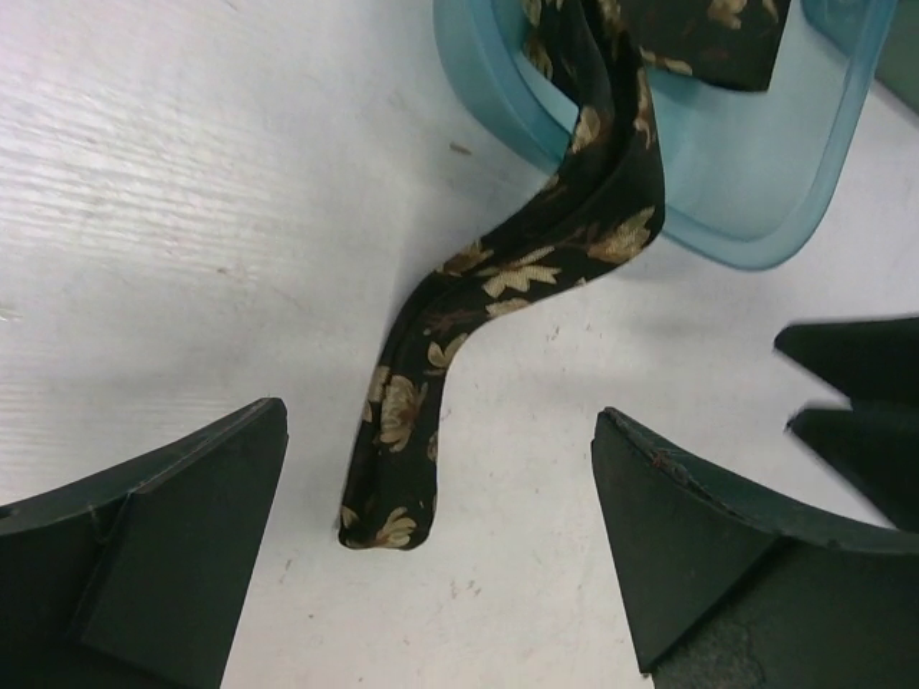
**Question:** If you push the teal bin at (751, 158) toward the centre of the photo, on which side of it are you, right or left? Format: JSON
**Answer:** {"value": "right"}

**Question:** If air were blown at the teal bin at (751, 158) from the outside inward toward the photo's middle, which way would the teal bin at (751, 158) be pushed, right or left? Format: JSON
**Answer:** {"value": "left"}

